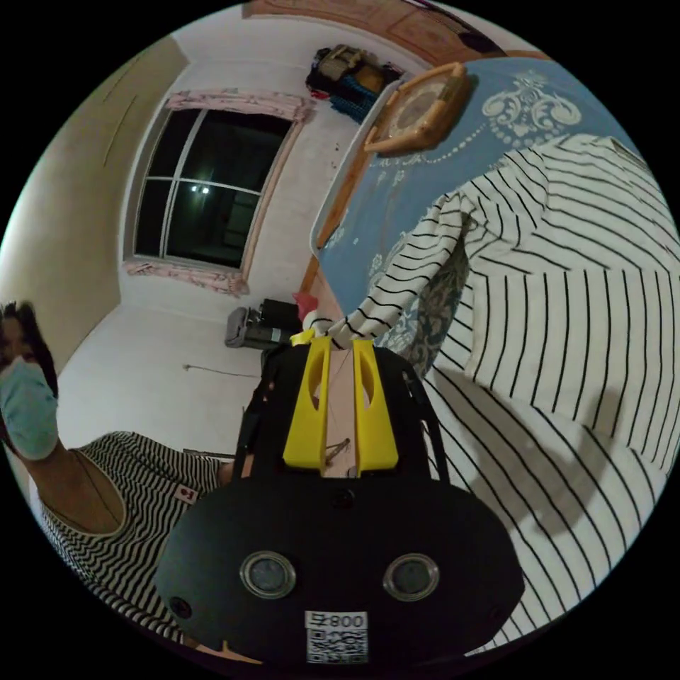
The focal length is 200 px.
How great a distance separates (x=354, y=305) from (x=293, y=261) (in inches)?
129.37

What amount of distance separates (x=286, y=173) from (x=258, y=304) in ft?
8.43

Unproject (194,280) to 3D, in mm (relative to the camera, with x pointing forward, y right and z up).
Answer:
(2984, -2757, 1193)

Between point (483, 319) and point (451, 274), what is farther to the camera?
point (451, 274)

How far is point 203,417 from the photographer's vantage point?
7.534 ft

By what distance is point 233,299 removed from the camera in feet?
11.73

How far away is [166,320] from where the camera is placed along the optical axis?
3064mm

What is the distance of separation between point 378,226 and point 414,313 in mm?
444

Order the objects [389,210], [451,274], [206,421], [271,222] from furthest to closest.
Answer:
1. [271,222]
2. [206,421]
3. [389,210]
4. [451,274]

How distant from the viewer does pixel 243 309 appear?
3.62 m

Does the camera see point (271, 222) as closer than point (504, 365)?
No

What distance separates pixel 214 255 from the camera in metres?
3.25

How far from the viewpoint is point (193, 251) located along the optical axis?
3.06 metres

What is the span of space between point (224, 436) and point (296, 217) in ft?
12.10

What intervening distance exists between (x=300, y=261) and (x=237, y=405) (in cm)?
278.9

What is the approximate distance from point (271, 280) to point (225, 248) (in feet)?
3.87

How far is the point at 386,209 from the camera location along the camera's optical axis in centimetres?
66.6

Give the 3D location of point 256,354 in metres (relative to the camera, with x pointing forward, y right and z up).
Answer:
(3.609, -1.660, -0.184)

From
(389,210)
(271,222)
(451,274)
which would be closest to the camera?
(451,274)

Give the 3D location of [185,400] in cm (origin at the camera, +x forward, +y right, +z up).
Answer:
(230.0, -230.0, -81.4)

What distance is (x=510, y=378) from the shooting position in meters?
0.25

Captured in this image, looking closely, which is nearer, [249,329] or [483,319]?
[483,319]

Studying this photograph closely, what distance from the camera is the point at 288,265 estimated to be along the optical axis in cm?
356.6
